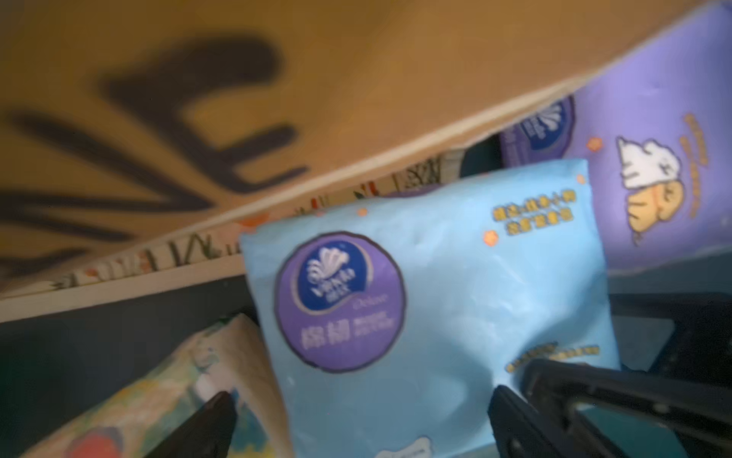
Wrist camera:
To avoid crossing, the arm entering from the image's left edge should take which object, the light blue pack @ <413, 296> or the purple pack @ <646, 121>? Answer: the light blue pack
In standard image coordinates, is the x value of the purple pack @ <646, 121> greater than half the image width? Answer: yes
